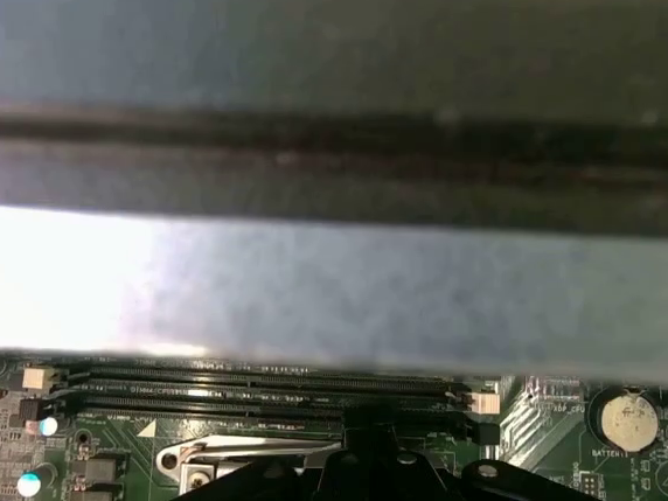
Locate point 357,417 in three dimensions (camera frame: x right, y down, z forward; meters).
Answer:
(0.008, 0.058, 0.160)

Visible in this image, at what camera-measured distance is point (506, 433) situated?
0.538ft

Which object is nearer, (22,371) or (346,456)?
(346,456)

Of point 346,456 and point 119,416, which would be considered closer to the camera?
point 346,456

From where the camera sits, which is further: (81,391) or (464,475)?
(81,391)

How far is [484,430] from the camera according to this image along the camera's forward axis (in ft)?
0.485

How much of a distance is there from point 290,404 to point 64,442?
0.268ft

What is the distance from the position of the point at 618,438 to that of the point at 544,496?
3.35 inches

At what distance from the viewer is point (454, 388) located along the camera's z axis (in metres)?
0.158

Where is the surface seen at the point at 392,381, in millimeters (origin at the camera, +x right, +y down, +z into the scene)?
(21, 46, 164)

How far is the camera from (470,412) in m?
0.156

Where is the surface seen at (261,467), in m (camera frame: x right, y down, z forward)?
(-0.017, 0.051, 0.109)

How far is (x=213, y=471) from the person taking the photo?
0.515 ft

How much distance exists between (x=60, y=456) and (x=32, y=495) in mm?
14

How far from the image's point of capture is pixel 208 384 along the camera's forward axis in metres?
0.166

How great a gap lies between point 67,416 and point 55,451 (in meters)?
0.014

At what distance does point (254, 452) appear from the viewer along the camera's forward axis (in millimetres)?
162

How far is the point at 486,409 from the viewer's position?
0.482 feet

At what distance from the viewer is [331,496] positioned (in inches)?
3.72

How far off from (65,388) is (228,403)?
0.181 feet

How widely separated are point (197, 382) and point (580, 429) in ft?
0.454
